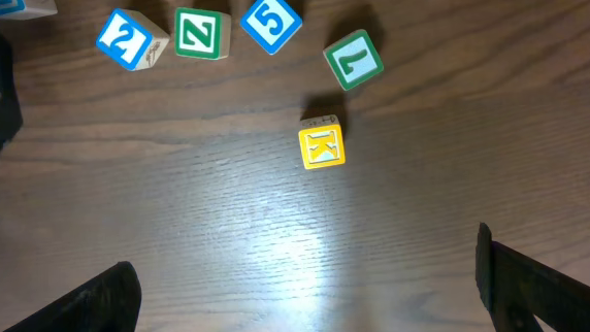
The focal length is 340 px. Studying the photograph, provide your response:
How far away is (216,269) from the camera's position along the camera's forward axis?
319 millimetres

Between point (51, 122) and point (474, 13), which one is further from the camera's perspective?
point (51, 122)

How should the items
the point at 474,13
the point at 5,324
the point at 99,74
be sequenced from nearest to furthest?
the point at 474,13 < the point at 99,74 < the point at 5,324

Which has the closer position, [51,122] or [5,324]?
[51,122]

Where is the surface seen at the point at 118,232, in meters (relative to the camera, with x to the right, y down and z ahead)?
(-0.162, 0.061, 0.308)

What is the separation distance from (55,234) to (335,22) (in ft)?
1.021

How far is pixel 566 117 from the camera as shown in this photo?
0.258 metres

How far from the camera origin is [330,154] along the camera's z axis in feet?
0.794

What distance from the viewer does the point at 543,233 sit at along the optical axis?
0.295m

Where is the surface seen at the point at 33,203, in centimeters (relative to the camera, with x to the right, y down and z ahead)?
(-23.5, 3.4, 30.0)

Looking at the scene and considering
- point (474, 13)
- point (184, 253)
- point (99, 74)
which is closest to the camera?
point (474, 13)

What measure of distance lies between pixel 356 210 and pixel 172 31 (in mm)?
205

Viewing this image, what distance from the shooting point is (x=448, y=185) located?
0.923 feet

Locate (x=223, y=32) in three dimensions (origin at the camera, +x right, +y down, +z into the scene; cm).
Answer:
(-4.8, -8.9, 22.1)

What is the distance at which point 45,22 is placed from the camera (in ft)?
0.799

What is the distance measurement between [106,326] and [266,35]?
0.600 ft

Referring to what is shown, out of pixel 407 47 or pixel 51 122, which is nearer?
pixel 407 47

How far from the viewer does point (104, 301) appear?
0.080 m

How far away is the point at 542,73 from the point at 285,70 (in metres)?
0.194

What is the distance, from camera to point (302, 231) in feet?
0.988

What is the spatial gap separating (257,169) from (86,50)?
0.159 m

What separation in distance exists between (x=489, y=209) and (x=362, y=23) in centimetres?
19.2

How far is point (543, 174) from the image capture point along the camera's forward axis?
27.5 cm
